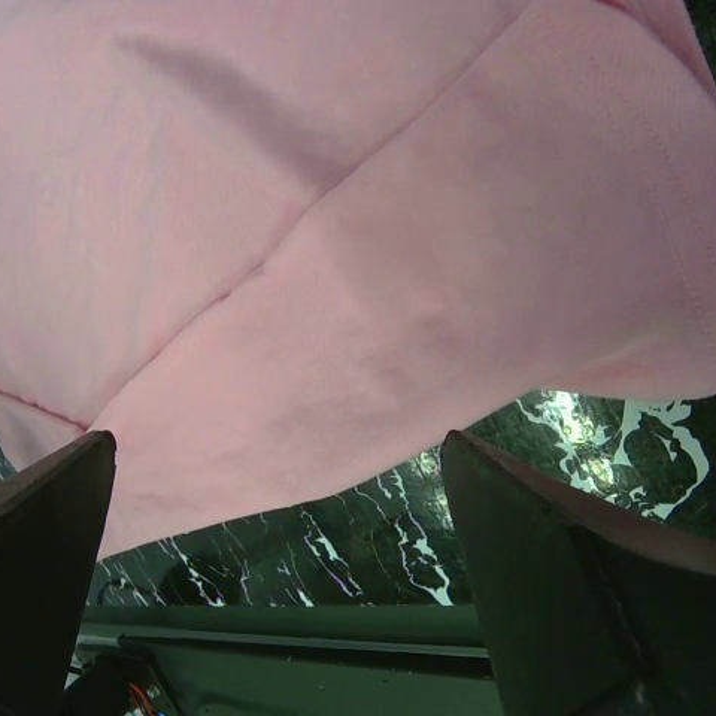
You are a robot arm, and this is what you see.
- After a 10cm push forward along its pointing axis, is the end effector still shy of the pink cloth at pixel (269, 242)?
- yes
